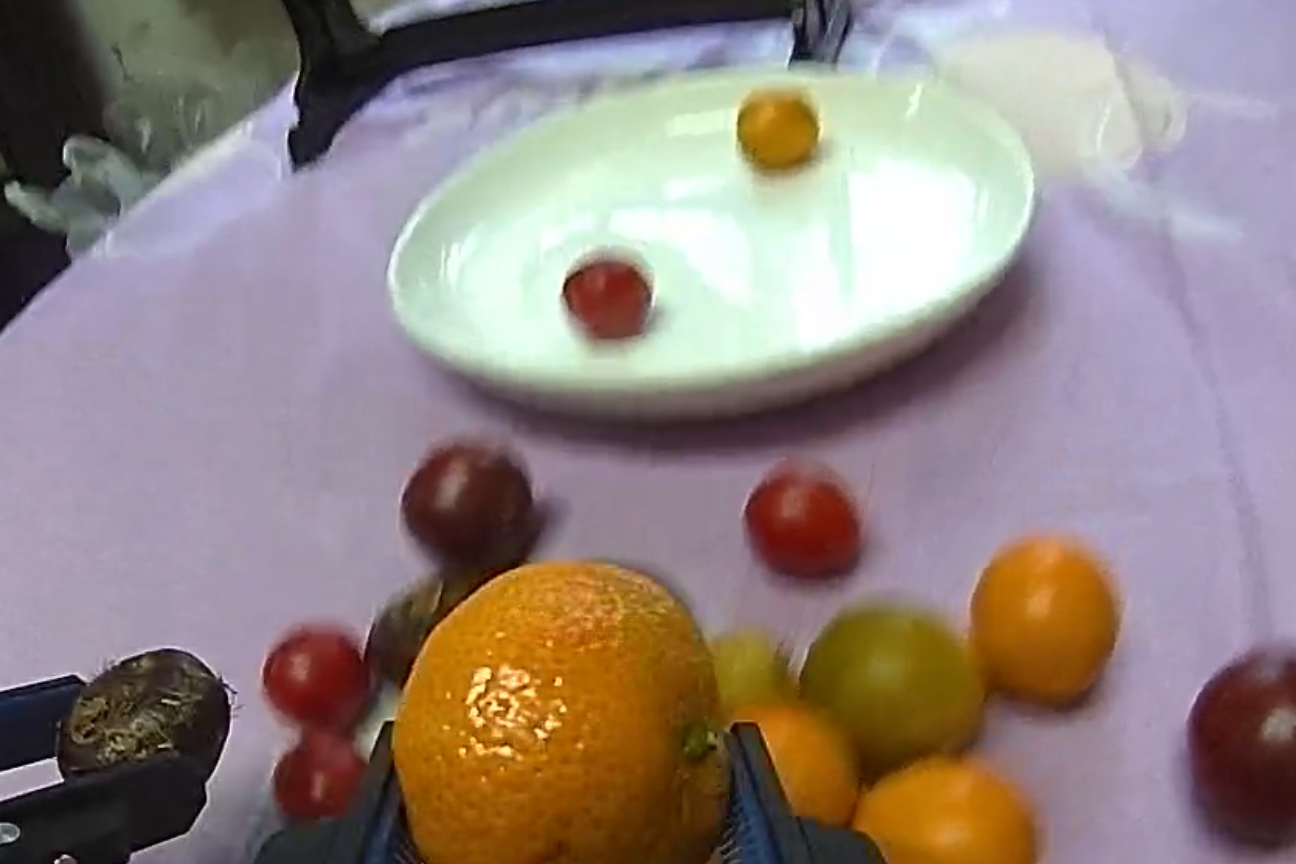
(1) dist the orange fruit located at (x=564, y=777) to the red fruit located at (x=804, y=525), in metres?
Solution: approx 0.164 metres
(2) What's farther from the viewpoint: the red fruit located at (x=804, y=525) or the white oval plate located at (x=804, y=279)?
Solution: Looks like the white oval plate.
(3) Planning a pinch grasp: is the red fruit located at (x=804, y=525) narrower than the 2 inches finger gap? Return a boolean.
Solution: true
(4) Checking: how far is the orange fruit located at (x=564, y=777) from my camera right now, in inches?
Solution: Somewhere near 3.8 inches.
